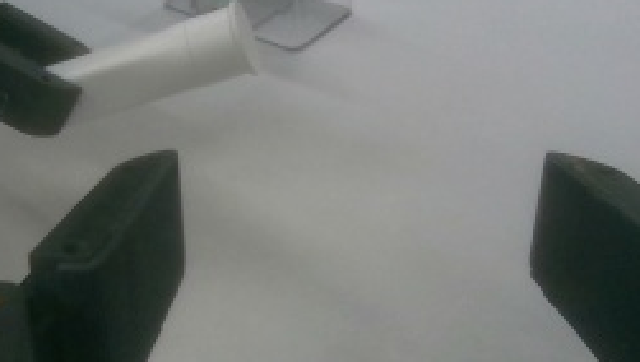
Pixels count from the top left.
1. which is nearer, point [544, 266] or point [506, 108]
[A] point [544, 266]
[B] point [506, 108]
A
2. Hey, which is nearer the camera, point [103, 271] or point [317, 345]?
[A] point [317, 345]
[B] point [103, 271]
B
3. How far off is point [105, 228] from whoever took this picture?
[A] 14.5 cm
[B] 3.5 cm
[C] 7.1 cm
C
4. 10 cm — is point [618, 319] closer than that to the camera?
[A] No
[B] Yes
B
